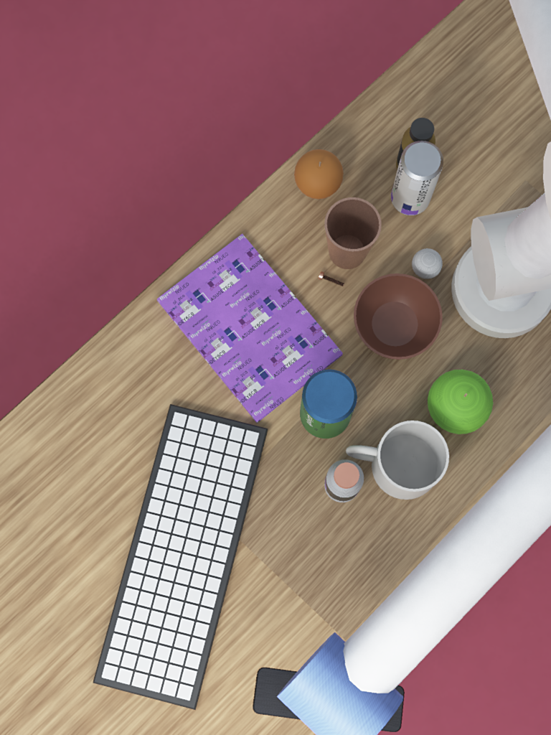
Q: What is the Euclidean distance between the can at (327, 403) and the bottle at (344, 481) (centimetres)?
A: 10 cm.
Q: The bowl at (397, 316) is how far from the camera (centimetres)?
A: 157 cm.
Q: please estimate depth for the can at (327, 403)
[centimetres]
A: 143 cm.
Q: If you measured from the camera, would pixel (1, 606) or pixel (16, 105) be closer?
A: Pixel (1, 606).
